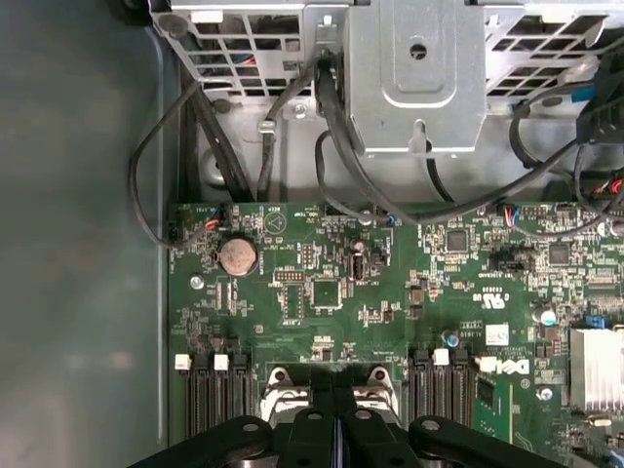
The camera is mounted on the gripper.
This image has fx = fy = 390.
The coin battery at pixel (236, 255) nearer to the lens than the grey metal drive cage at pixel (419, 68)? no
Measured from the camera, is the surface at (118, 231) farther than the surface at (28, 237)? yes
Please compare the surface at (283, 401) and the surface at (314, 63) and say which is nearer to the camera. the surface at (314, 63)
